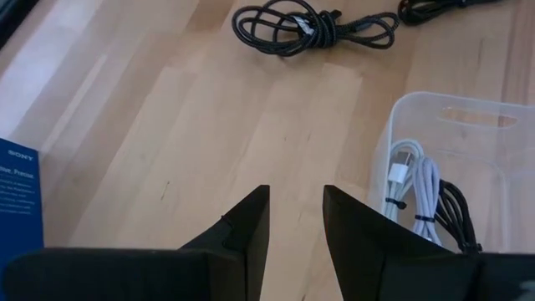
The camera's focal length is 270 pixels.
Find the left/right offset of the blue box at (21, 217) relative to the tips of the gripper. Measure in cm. 25.6 centimetres to the left
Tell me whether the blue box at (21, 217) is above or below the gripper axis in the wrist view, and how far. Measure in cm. 9.5 centimetres down
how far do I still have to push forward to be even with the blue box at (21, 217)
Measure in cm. roughly 12.9 centimetres
